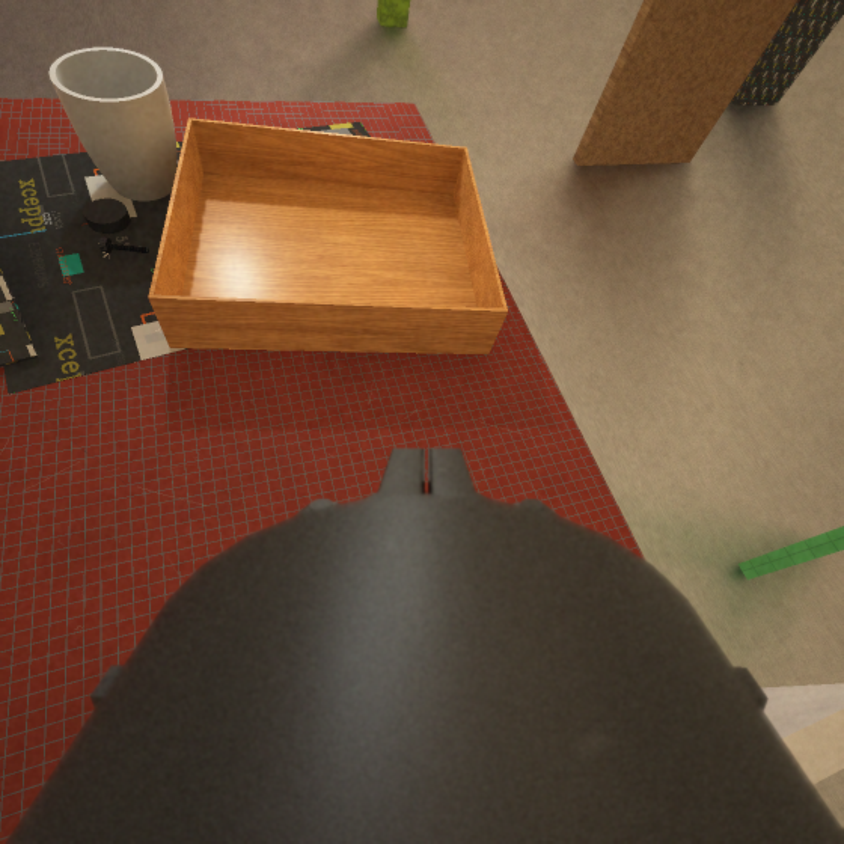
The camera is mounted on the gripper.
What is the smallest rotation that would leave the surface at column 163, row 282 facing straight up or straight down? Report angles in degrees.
88°

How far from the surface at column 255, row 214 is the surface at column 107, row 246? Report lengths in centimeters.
15.1 centimetres

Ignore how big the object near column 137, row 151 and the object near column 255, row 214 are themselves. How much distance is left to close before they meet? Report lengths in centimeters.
1.2 centimetres

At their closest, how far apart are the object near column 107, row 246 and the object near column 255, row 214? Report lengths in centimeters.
3.4 centimetres

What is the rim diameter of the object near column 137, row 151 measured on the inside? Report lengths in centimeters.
8.4 centimetres

